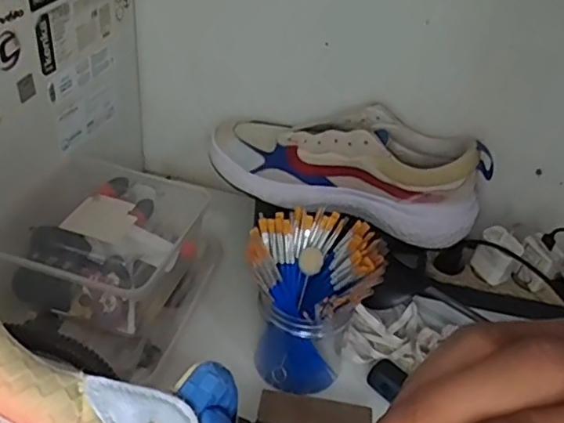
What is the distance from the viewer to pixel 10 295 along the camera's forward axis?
1.846 ft

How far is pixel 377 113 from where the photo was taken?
0.630 meters

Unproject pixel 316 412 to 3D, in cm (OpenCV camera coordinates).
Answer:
(2.9, 16.6, 48.4)

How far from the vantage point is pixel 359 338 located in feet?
1.962

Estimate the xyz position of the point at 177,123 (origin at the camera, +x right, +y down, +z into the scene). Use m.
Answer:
(-0.140, -0.118, 0.780)

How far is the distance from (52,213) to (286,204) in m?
0.243

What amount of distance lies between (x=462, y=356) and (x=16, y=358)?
0.132 m

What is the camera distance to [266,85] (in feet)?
2.394

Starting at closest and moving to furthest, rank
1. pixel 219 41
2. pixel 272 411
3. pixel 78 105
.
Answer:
1. pixel 272 411
2. pixel 78 105
3. pixel 219 41

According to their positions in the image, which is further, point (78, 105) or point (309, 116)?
point (309, 116)

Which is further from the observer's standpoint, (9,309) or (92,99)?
(92,99)

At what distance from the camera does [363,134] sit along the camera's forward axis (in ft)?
1.886

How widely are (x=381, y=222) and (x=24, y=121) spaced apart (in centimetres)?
36.8

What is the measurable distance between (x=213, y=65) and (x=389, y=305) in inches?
14.27

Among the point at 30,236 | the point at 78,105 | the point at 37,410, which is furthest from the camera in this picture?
the point at 78,105

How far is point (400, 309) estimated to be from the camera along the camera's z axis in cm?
64.3

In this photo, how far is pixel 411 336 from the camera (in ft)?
1.966

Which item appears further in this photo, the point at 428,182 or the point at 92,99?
the point at 92,99

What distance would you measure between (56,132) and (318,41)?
0.303 metres

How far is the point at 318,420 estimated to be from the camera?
47.9 centimetres

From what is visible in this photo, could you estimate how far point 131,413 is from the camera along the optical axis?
0.187m

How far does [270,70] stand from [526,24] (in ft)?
0.958

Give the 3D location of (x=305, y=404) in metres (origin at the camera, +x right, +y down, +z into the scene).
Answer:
(0.020, 0.161, 0.487)
